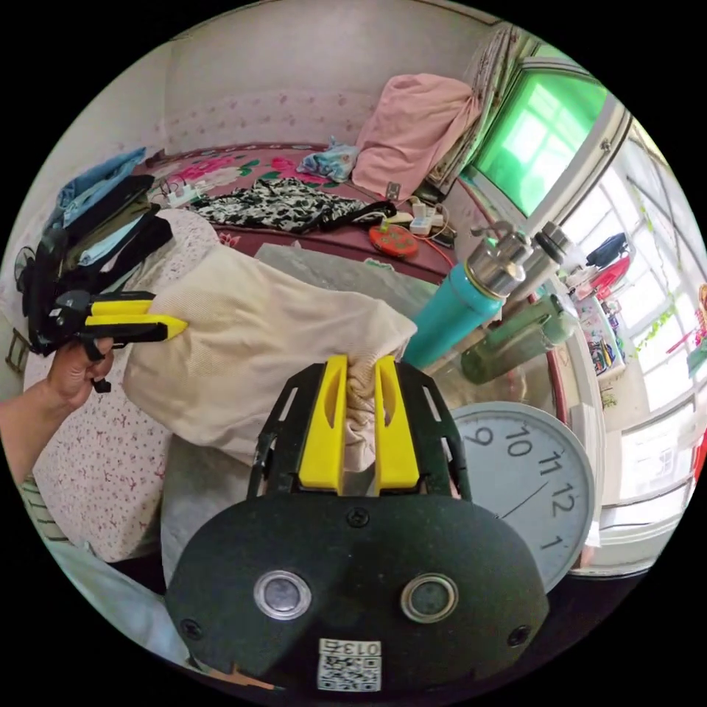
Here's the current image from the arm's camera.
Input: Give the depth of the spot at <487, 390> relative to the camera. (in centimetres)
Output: 38 cm
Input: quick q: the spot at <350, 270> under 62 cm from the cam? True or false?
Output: true
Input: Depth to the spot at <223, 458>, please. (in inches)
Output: 10 in
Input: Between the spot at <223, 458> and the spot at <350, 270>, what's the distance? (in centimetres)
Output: 43 cm
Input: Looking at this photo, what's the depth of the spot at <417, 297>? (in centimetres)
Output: 44 cm
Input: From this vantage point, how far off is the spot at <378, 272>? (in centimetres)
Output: 45 cm
